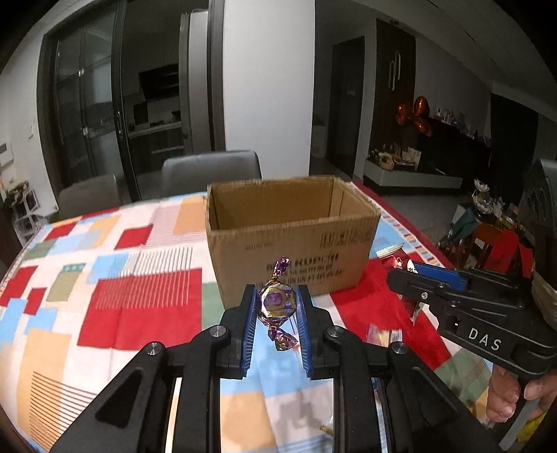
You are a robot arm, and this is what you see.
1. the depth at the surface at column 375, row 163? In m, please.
2.225m
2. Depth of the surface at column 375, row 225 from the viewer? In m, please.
0.277m
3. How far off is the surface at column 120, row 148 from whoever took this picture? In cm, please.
115.0cm
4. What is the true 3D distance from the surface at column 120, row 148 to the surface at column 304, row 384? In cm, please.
170.4cm
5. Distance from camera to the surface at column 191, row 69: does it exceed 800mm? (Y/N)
Y
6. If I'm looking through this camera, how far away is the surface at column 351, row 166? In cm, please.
281.5cm
